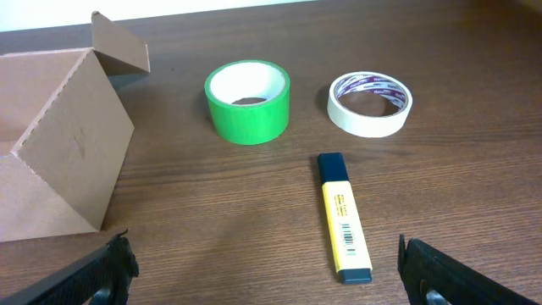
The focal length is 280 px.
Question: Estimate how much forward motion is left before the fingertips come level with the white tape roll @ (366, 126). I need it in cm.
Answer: 20.5 centimeters

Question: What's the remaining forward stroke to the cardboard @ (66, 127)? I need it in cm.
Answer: 12.1 centimeters

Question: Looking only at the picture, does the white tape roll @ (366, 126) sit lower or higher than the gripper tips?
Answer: higher

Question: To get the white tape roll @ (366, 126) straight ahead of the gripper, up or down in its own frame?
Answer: down

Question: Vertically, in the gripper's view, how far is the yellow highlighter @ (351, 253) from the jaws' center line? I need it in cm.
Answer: 8.1 centimeters down

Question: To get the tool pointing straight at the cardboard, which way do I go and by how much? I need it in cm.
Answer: 15.3 centimeters left, 0.2 centimeters up

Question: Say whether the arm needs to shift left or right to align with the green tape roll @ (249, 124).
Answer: left

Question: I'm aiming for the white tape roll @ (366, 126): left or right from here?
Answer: right

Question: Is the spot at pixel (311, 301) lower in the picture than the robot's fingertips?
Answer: yes

